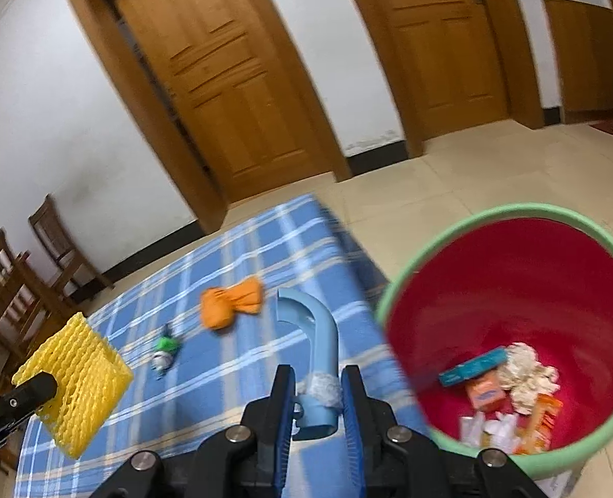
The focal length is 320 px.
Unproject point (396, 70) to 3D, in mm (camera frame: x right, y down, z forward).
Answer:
(458, -965, 1431)

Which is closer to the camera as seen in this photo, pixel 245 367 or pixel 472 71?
pixel 245 367

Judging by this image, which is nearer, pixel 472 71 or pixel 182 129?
pixel 472 71

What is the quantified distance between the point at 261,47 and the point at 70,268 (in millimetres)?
1898

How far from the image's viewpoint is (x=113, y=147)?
63.43 inches

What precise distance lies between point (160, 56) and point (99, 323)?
1.898m

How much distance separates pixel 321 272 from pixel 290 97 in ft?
5.574

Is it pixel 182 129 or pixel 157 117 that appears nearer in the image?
pixel 157 117

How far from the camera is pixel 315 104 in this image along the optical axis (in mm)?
1549

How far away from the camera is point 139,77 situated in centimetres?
150.6

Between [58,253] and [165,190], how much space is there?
114.1cm

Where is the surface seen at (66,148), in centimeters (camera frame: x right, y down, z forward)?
(-156.6, -73.1, 155.9)

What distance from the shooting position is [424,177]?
149.5 centimetres

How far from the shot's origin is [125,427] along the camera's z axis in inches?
8.96

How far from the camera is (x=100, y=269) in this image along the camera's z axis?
2128mm

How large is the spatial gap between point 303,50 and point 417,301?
152.6cm

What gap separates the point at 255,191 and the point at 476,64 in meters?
1.727

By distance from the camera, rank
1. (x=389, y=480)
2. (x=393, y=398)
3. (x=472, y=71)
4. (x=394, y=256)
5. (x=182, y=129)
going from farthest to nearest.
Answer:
(x=182, y=129), (x=472, y=71), (x=394, y=256), (x=393, y=398), (x=389, y=480)

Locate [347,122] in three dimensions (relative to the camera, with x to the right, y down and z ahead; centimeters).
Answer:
(21.6, -69.3, 160.8)

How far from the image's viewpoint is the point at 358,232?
1333 millimetres

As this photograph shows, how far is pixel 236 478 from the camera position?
0.059 metres

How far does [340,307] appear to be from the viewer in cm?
24.0

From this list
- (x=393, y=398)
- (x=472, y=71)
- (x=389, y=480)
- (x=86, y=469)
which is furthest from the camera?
(x=472, y=71)
